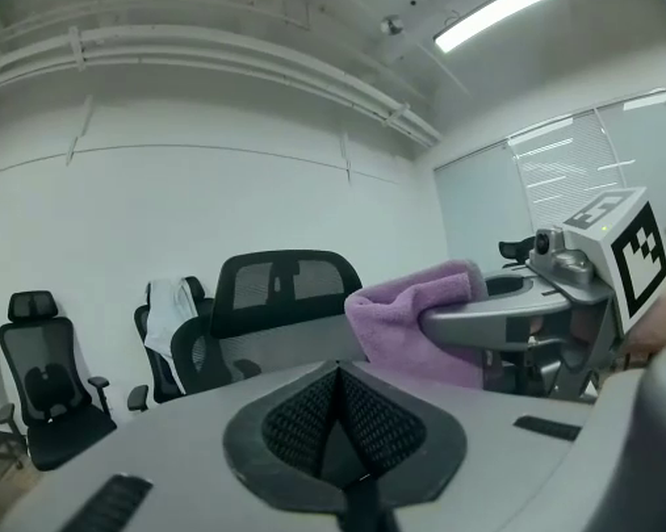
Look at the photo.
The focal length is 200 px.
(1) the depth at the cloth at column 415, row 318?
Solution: 13.1 centimetres
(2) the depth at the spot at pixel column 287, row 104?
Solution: 170.5 centimetres
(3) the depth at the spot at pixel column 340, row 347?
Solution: 49.5 centimetres
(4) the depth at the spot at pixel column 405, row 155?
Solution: 264.4 centimetres
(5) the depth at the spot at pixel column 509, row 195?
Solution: 171.3 centimetres
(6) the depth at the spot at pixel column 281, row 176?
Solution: 161.0 centimetres
